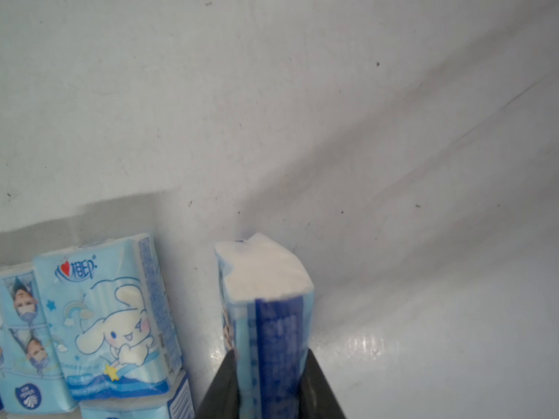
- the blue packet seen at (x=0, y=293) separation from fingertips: 5.5 inches
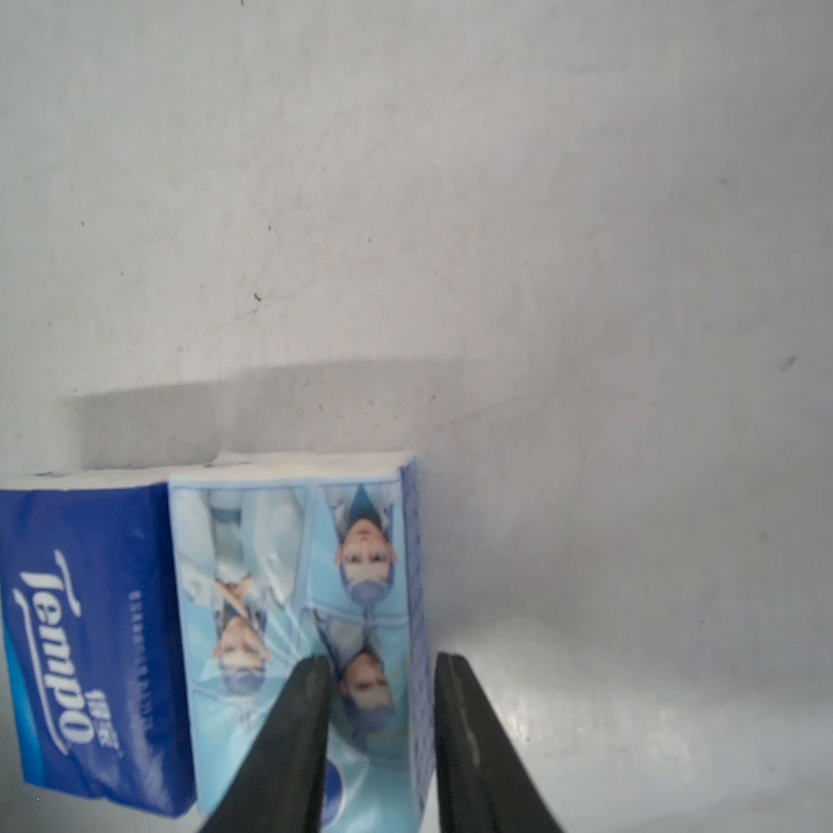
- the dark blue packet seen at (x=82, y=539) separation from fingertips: 2.9 inches
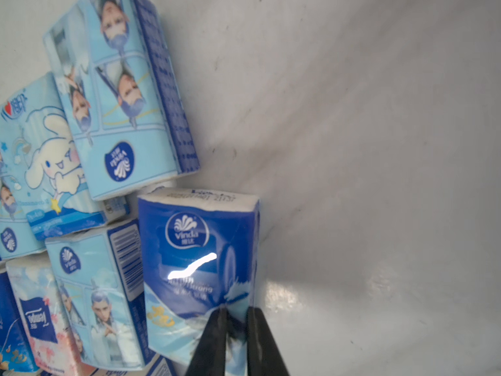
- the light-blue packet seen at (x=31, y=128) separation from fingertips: 5.2 inches
